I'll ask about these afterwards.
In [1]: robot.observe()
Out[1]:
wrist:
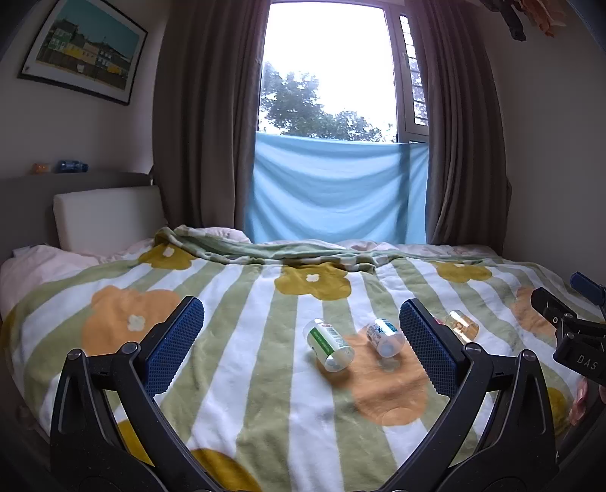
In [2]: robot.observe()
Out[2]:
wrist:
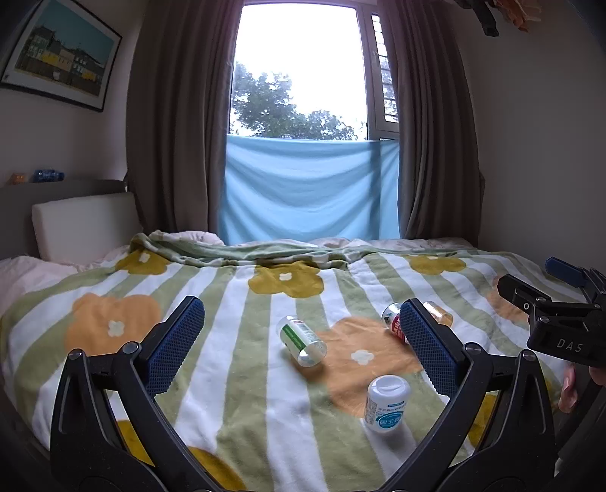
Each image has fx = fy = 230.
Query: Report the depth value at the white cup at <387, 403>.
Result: About 22.8 centimeters
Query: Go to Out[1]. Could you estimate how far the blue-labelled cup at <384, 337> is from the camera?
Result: About 40.4 centimeters
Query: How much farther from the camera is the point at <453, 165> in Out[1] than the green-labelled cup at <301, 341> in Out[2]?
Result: 66.1 centimeters
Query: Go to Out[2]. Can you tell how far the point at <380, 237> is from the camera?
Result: About 144.3 centimeters
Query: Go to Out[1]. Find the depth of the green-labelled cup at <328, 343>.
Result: About 38.4 centimeters
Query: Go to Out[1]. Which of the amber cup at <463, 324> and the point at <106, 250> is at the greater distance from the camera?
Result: The point at <106, 250>
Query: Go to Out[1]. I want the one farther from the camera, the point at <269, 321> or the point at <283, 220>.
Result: The point at <283, 220>
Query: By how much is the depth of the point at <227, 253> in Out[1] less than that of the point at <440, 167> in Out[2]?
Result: 29.8 centimeters
